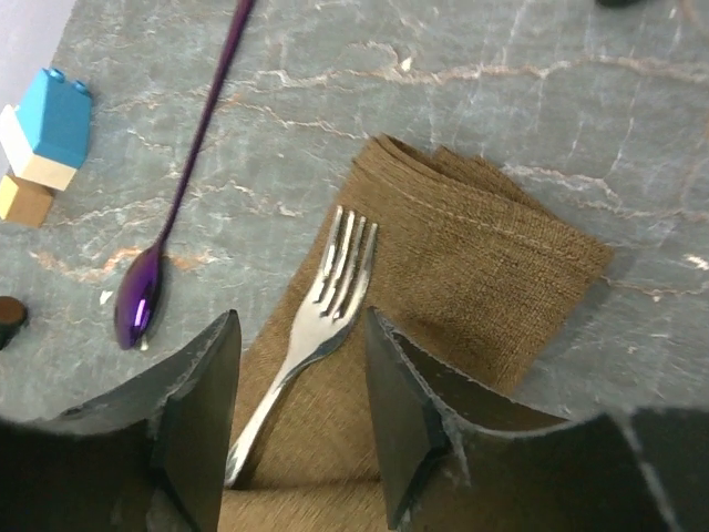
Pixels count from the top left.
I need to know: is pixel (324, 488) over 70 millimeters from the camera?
yes
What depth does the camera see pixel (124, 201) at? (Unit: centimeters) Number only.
27.2
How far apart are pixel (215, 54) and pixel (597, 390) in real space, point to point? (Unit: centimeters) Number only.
23.9
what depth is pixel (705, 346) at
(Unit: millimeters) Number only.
138
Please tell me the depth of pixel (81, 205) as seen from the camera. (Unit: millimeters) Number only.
294
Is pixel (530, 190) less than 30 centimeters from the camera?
yes
